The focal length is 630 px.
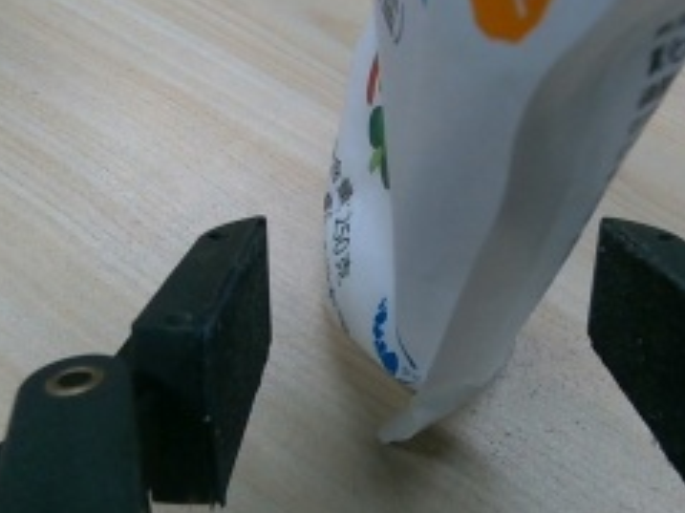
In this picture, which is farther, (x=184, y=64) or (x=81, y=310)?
(x=184, y=64)

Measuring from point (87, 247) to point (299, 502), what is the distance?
0.250 feet

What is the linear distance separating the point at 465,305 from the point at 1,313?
0.113 meters

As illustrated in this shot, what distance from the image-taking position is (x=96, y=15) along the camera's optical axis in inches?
7.61

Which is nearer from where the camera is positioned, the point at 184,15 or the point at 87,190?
the point at 87,190

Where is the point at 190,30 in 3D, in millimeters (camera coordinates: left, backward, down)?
(47, -193, -71)

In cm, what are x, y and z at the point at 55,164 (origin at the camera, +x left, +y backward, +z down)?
(7.3, -16.1, -2.4)

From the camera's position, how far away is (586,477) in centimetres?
12.9

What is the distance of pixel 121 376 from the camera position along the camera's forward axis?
0.065 m

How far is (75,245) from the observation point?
0.490 feet

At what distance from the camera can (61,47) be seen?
0.184 metres

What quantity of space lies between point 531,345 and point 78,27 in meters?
0.160

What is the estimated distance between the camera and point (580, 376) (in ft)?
0.463

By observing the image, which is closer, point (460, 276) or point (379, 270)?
point (460, 276)

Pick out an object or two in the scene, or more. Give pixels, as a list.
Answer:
- pouch (488, 96)

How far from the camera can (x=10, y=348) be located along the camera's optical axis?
0.443 ft

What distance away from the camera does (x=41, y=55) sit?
182mm

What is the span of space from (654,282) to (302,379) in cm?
7.8
